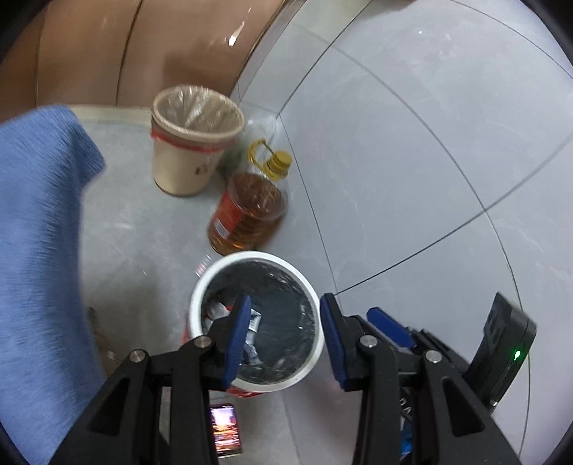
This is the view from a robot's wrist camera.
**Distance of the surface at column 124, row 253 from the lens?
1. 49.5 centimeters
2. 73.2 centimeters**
1.

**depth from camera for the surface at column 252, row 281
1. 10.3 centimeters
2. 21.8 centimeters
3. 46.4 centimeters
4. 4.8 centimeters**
3.

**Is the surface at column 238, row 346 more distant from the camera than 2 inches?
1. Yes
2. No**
1.

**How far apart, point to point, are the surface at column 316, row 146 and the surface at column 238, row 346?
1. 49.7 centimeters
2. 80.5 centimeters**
1.

